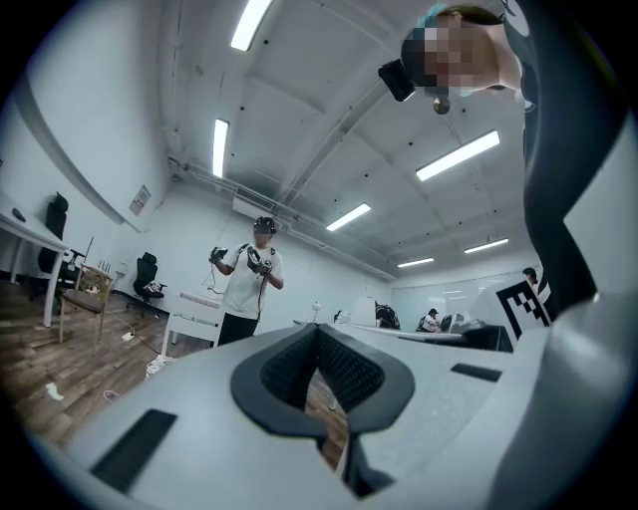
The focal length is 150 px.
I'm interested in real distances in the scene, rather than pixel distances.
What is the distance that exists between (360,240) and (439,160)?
4.041 meters

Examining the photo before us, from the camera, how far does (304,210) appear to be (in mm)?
4259

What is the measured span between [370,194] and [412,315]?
14.991 ft

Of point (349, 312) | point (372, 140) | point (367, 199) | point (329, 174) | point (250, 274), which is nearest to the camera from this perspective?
point (250, 274)

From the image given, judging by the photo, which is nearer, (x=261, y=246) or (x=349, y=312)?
(x=261, y=246)

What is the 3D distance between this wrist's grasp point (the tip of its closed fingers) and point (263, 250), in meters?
1.350

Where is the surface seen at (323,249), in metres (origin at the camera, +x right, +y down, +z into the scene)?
(0.191, -0.091, 4.576)

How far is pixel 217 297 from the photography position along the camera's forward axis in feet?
7.547

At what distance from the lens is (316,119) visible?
1840mm

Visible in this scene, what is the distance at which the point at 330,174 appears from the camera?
2.985 metres

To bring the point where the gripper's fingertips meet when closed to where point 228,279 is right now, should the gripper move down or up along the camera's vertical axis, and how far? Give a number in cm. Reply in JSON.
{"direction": "down", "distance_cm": 58.3}

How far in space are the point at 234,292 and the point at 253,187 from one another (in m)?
3.154

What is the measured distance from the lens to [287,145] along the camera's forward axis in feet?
7.669

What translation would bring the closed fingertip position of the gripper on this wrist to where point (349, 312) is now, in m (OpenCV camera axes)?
(1.072, 1.963, 4.666)

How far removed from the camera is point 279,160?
104.60 inches

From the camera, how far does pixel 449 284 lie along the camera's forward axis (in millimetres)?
4114

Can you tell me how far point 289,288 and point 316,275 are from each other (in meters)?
0.928

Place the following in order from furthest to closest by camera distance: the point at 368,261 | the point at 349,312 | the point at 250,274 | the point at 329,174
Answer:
1. the point at 368,261
2. the point at 349,312
3. the point at 329,174
4. the point at 250,274

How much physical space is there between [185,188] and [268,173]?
7.416 feet

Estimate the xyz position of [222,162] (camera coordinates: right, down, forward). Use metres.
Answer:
(-1.564, -1.491, 2.026)

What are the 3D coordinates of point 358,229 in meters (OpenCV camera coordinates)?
(1.345, -0.751, 4.771)

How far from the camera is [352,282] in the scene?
5151 mm

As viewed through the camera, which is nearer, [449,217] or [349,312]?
[449,217]

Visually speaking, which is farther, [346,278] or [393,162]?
[346,278]

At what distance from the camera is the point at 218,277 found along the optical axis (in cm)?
309.3

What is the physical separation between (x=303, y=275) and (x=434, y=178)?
4003mm

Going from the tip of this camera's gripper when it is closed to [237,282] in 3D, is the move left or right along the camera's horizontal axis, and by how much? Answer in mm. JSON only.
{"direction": "left", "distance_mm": 701}
